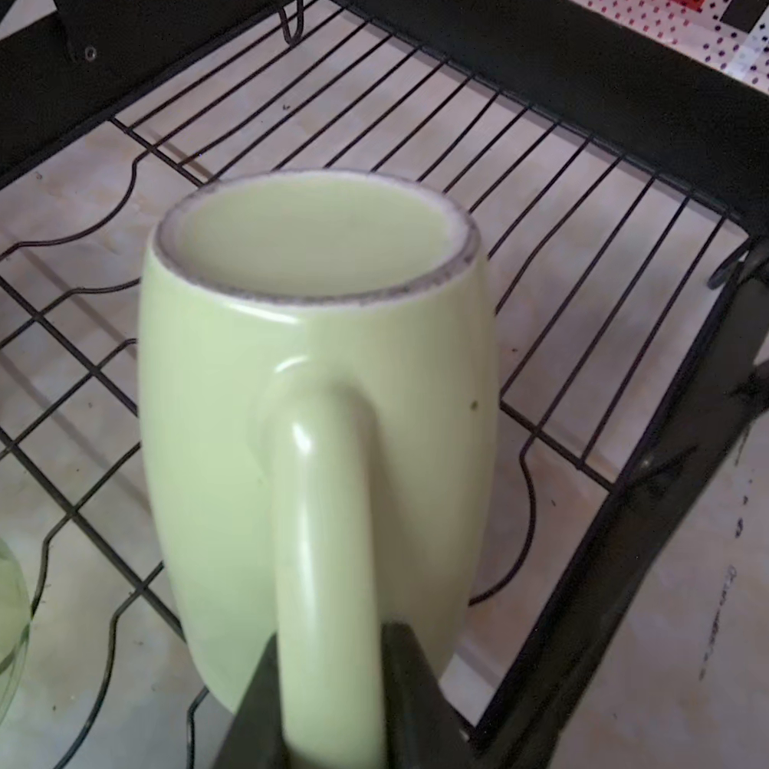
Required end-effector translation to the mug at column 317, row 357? 2 millimetres to the left / 58 millimetres up / 3 millimetres forward
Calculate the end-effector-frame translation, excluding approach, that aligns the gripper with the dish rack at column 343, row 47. 6 millimetres to the right / 115 millimetres up
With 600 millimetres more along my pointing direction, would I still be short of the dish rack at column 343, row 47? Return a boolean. false
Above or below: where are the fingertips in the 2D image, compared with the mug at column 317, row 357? below
